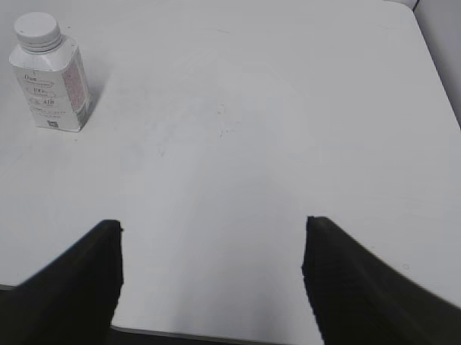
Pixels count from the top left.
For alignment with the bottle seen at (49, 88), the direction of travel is left.
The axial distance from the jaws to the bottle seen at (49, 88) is 12in.
